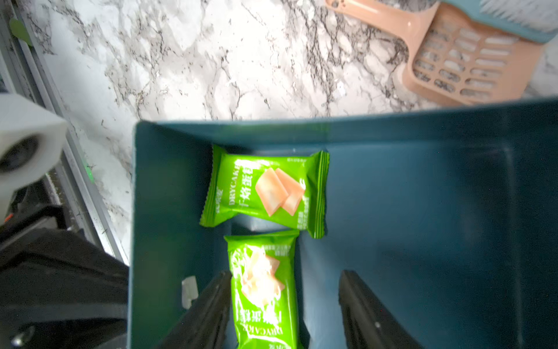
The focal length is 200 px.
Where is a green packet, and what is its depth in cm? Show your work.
Location: (272, 188)
Endpoints: (209, 187), (325, 195)
Span in the image = √((325 − 209)² + (195 − 187)²) = 116 px
Real span ≈ 7.9 cm
Distance from the camera = focal length × real span ÷ span in the image = 200 × 7.9 ÷ 116 = 13.6 cm
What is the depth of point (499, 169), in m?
0.115
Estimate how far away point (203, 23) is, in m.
0.238
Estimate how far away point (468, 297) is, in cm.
11.7
